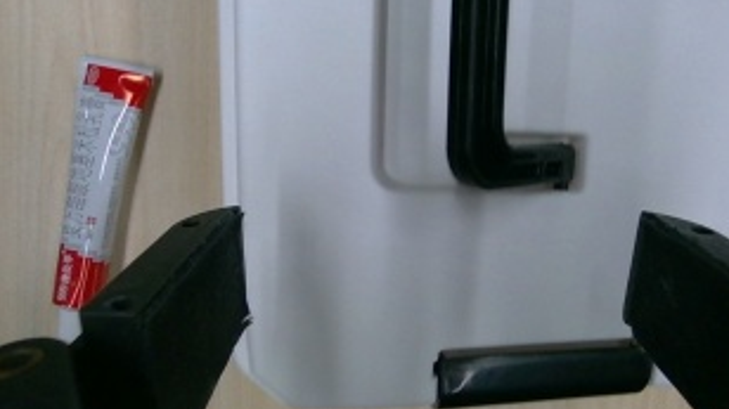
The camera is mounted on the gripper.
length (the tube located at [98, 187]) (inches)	4.7
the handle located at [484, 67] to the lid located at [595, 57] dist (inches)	1.5
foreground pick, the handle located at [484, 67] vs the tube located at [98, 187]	handle
